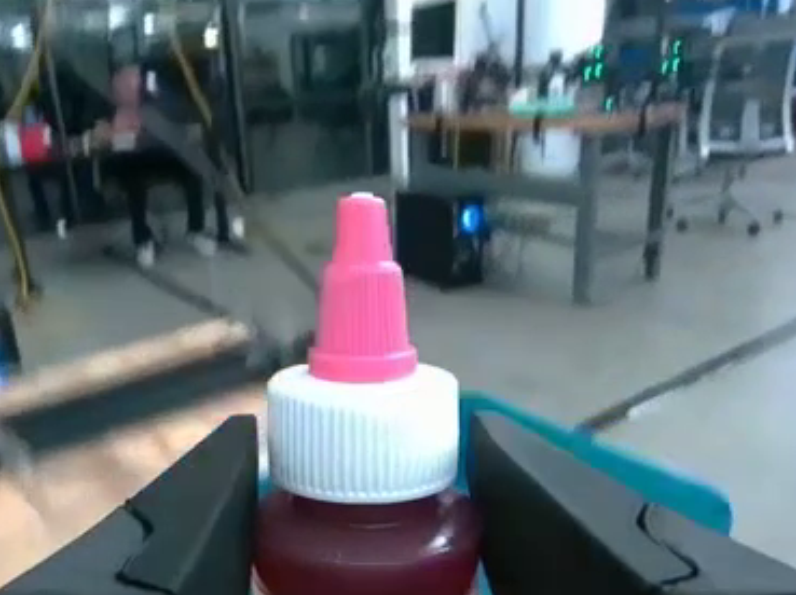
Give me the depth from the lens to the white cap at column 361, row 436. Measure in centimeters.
9
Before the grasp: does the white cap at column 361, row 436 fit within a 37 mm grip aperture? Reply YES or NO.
YES
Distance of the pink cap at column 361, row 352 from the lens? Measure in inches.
4
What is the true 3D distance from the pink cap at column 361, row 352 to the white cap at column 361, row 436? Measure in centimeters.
1
